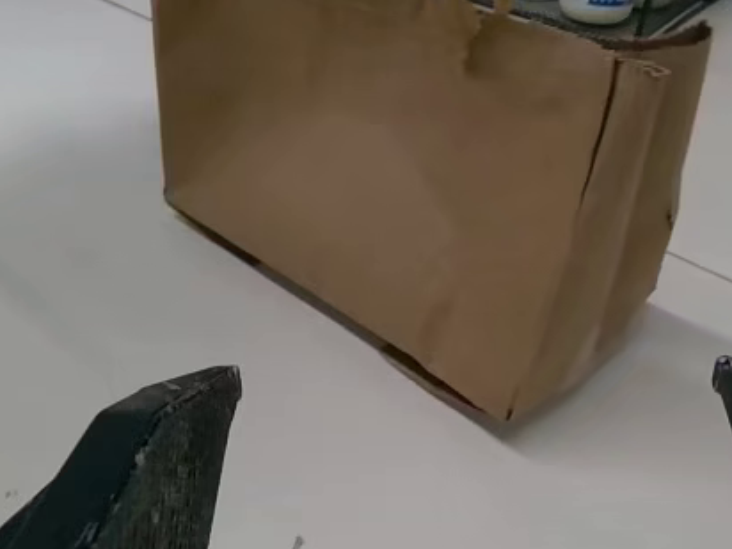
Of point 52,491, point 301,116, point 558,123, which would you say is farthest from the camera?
point 301,116

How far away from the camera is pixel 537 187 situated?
0.22m

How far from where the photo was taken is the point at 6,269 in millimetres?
321

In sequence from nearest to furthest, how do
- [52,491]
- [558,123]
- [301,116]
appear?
[52,491]
[558,123]
[301,116]

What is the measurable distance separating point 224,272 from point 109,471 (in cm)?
25.6

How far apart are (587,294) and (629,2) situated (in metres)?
0.41

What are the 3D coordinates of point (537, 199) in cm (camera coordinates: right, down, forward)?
(5.4, -2.3, 22.0)

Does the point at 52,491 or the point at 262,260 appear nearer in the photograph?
the point at 52,491

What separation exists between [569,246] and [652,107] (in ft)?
0.15

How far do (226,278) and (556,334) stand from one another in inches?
5.99

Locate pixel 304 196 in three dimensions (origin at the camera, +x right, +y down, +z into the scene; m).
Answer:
(-0.024, -0.032, 0.290)

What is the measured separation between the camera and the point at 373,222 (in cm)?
26.8

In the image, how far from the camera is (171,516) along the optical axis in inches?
3.01

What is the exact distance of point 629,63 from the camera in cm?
19.6

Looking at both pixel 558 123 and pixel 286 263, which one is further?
pixel 286 263

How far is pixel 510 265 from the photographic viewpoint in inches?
9.12

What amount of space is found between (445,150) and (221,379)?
6.18 inches

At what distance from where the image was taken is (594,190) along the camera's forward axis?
0.689 feet

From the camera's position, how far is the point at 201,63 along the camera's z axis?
30.5cm

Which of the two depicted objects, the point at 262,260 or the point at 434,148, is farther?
the point at 262,260

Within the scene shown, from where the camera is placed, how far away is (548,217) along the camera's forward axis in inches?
8.63

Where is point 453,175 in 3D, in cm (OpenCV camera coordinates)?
(3.0, -3.3, 23.8)

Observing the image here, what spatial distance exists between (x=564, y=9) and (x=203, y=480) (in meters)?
0.58
